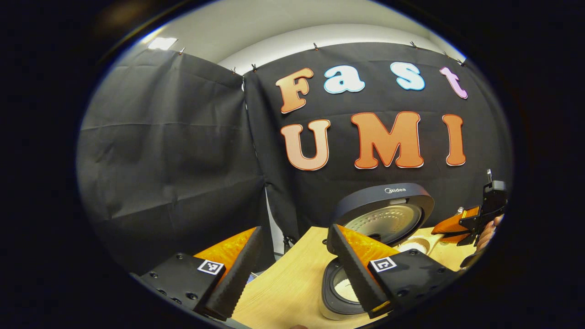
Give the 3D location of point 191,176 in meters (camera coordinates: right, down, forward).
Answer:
(-0.439, 0.049, 0.530)

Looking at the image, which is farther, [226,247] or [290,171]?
[290,171]

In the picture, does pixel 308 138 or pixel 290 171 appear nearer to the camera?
pixel 308 138

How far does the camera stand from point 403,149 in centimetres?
51.4

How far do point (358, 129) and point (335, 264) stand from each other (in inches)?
24.49

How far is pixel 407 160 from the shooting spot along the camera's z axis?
51.0 cm

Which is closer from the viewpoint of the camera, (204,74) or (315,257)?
(315,257)

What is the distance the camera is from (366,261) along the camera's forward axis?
6.9cm

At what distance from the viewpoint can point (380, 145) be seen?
1.869 feet

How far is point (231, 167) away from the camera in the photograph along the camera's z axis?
0.775m

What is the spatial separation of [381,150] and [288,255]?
0.677m

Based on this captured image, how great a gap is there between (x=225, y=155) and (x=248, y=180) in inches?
9.19

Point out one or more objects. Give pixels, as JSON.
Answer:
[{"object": "pale bowl", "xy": [413, 244]}, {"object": "open rice cooker", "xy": [347, 292]}]

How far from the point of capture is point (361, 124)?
1.979 feet

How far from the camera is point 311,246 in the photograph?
0.588 metres

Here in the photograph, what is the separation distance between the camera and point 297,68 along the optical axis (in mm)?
744

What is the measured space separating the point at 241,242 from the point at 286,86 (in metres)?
0.952

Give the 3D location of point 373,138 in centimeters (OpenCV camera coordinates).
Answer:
(37.4, -14.4, 58.5)
